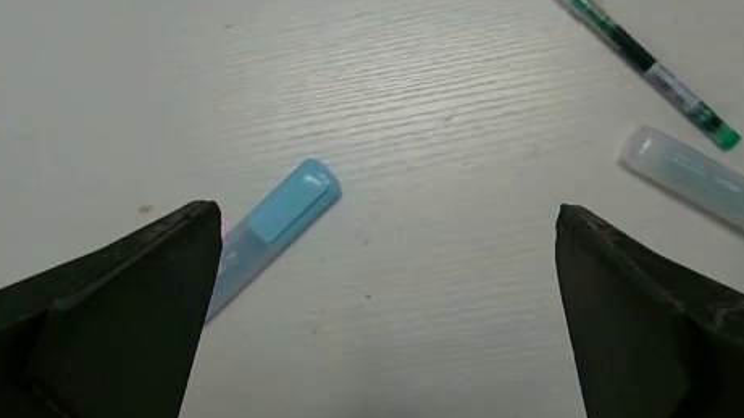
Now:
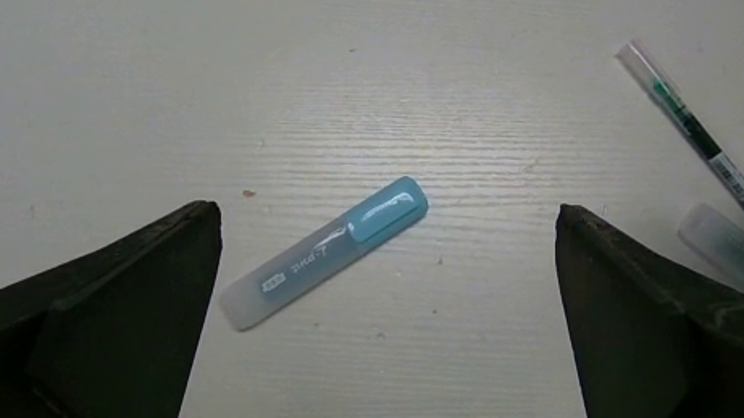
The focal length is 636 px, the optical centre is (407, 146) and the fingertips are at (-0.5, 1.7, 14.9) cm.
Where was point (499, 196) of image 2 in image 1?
[418, 159]
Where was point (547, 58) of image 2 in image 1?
out of view
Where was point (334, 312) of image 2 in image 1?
[260, 318]
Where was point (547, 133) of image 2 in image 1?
[462, 77]
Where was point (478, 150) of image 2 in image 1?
[387, 112]
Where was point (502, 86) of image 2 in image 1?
[403, 33]
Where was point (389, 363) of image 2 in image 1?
[329, 360]
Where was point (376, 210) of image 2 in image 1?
[282, 203]
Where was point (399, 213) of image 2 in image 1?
[308, 201]
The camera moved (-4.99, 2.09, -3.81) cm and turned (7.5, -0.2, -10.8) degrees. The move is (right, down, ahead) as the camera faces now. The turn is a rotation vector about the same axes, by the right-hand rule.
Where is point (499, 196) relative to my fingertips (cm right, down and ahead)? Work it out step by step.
Same point in image 1: (418, 159)
Lens distortion: small
Corrected for the turn = (418, 159) rotated by (-7.5, 0.2, 10.8) degrees = (410, 245)
Shift in x = 410 - 499 = -89 px
Pixels from centre = 410 - 407 = 3 px
Depth = (focal length * move right - pixels from centre * move ahead) / shift = (636 * (-4.99) - 3 * (-3.81)) / (-89) = (-3173.64 - (-11.43)) / (-89) = -3162.21 / (-89) = 35.5 cm
Right of the camera = (x - centre x) * depth / focal length = (499 - 407) * 35.5 / 636 = 5.1 cm
Down from the camera = (y - centre y) * depth / focal length = (196 - 146) * 35.5 / 636 = 2.8 cm
Offset = (right, down, depth) - fingertips = (5.1, 2.8, 35.5) - (-0.5, 1.7, 14.9) = (5.6, 1.1, 20.6) cm
Would closing now pinch that exact spot? no
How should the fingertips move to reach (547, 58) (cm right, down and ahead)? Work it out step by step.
Same point in image 1: out of view, so can't triangulate
Depth by eye ~ 38.0 cm
Right of the camera = (x - centre x) * depth / focal length = (547 - 407) * 38.0 / 636 = 8.4 cm
Down from the camera = (y - centre y) * depth / focal length = (58 - 146) * 38.0 / 636 = -5.3 cm
Offset = (right, down, depth) - fingertips = (8.4, -5.3, 38.0) - (-0.5, 1.7, 14.9) = (8.9, -7.0, 23.1) cm
Would closing now pinch that exact spot? no
